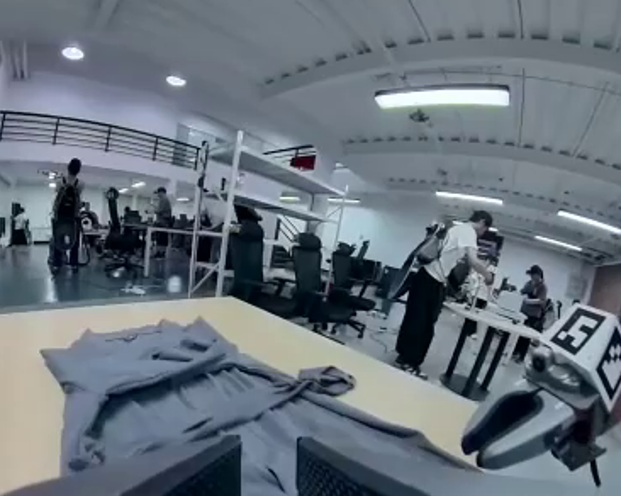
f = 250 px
Can you tell how far point (x=316, y=265) is from the camera? Report lengths in meters. Approx. 2.69m
Can you tell how far point (x=360, y=367) is from the camera? Report lengths in meters. Approx. 0.59m
Can you tell how far point (x=436, y=242) is from the camera? Report lengths in meters. Approx. 2.38m
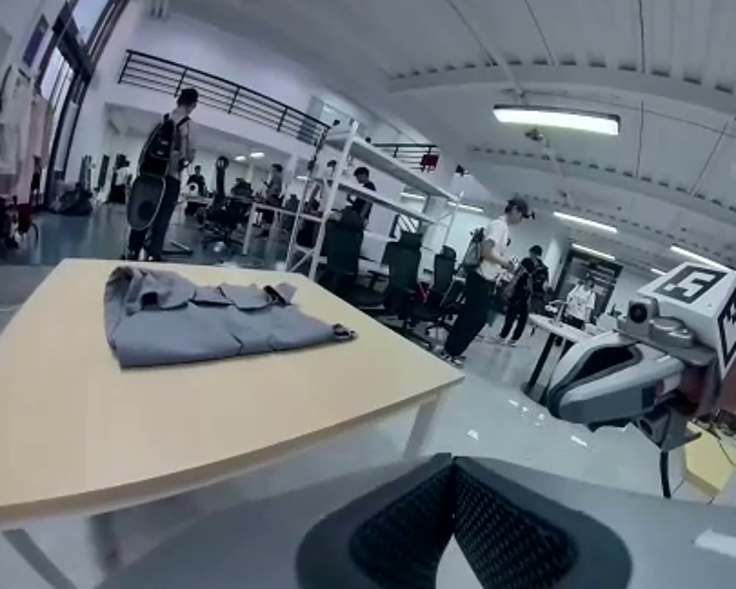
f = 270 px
Can you tell how far point (x=464, y=120) is from the camera? Report lengths in meters. Approx. 3.34m
Can you tell how far point (x=609, y=457) is from the camera? Report lengths in meters. Approx. 1.34m
Can you tell how far point (x=587, y=109) is from the camera? Report lengths in meters. Approx. 1.83m
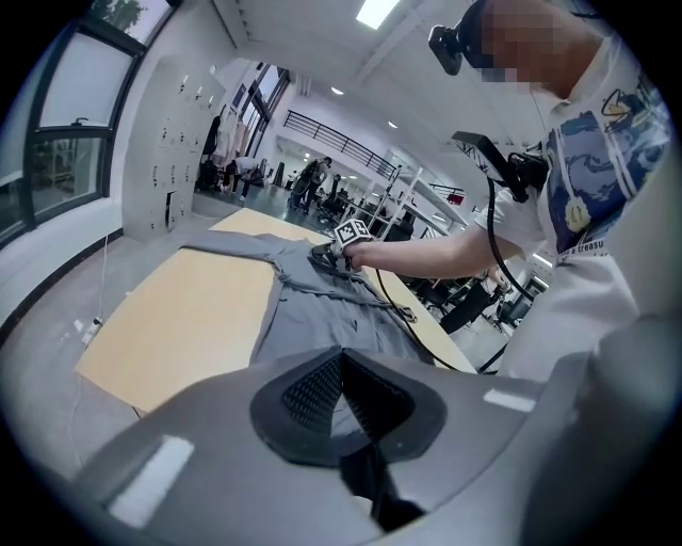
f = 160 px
Can you tell how far point (x=413, y=262) is from the camera? Report lengths in meters. Approx. 0.40m
Can you tell how far point (x=240, y=147) is from the camera? Report lengths in meters. Approx. 2.40m
Can you tell how far point (x=223, y=189) is from the camera? Report lengths in meters. Approx. 2.66m
